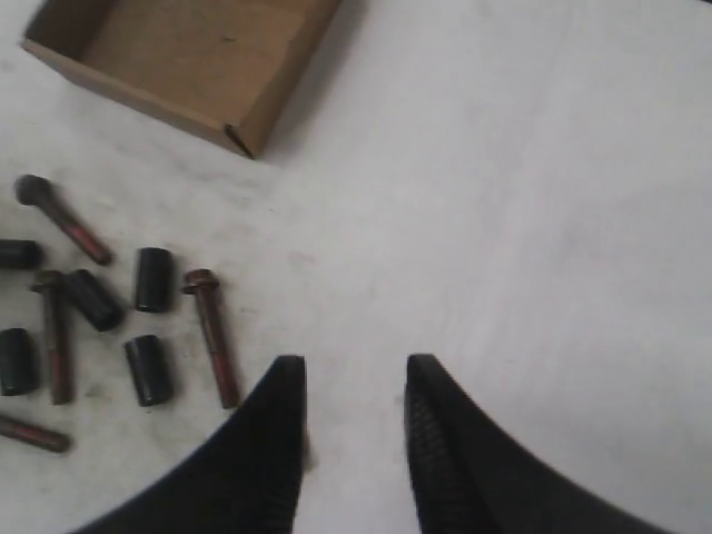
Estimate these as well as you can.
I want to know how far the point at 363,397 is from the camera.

approximately 11.1 inches

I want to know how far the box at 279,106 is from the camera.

approximately 13.1 inches

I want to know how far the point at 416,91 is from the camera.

approximately 13.0 inches

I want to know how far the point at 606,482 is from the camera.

approximately 10.0 inches

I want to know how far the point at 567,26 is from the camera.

approximately 12.9 inches

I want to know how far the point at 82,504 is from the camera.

approximately 11.3 inches

